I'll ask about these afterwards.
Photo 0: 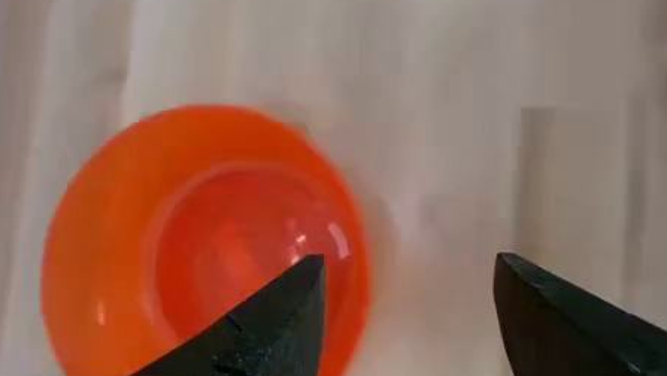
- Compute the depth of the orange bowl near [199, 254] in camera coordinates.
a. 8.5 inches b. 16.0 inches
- a
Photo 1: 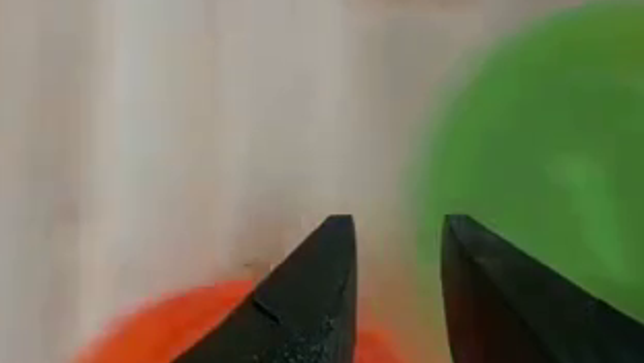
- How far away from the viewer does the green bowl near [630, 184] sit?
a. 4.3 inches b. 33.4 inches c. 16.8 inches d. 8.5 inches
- d
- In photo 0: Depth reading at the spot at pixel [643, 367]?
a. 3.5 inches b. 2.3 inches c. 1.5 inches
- b
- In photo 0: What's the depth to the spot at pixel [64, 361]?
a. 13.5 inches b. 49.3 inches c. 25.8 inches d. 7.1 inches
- d
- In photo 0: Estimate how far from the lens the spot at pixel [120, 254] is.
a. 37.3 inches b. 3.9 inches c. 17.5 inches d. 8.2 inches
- d
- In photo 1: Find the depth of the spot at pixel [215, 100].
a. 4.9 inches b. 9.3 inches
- b
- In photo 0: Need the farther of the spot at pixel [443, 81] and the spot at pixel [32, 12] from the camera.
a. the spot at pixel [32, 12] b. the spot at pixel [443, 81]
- a
